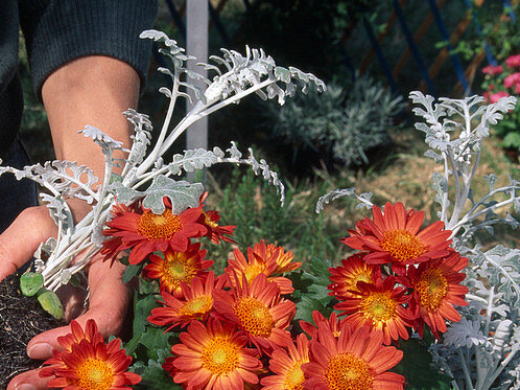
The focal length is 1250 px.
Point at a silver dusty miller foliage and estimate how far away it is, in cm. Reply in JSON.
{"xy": [502, 320], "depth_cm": 76.8}
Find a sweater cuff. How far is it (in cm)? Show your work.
Location: (88, 22)
Opposite edges: (24, 32), (156, 13)
Apparent span = √((156 − 24)² + (32 − 13)²) = 133 px
Actual span ≈ 9.9 cm
Depth = focal length × actual span / apparent span = 1250 × 9.9 / 133 = 93.0 cm
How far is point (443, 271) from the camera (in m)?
0.711
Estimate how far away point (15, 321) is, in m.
0.825
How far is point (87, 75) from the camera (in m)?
0.923
